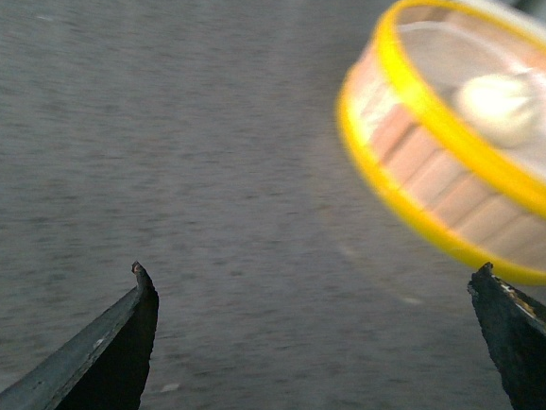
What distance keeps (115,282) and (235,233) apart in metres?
0.061

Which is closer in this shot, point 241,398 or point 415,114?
point 241,398

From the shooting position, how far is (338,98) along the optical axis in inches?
12.17

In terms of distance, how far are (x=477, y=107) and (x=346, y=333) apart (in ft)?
0.664

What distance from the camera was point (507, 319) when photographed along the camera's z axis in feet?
0.276

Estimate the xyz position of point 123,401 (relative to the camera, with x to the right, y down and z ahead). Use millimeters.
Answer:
(-33, 44, 83)

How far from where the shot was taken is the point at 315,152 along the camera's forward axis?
0.256 metres

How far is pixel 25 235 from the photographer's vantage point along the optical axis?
15.9 cm

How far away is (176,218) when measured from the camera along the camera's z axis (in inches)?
7.36

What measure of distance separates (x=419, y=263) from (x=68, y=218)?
0.621ft

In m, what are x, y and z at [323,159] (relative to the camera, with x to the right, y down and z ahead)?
(0.034, -0.031, 0.254)

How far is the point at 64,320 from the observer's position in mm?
143

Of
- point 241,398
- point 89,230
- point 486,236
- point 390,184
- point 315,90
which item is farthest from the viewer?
point 315,90

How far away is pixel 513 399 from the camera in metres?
0.084

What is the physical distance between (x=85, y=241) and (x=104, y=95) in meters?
0.103

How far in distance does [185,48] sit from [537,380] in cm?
28.5

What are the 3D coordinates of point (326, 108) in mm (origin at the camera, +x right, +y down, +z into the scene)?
(42, -75, 294)

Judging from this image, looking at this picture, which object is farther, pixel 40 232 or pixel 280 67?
pixel 280 67

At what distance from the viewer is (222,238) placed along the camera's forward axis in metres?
0.188

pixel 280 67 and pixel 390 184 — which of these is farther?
pixel 280 67

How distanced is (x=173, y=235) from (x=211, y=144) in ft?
0.232

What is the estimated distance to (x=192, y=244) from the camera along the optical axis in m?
0.181

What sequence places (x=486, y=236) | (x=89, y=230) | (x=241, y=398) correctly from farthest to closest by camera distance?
(x=486, y=236), (x=89, y=230), (x=241, y=398)
